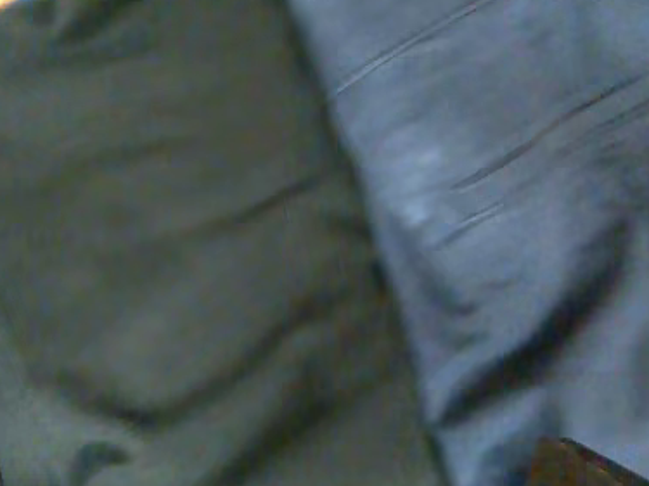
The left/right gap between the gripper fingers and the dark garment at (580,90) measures 11.2 centimetres right.
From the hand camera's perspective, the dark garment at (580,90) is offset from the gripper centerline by 4.1 centimetres up.
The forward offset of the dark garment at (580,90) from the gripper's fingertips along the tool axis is 14.2 centimetres.
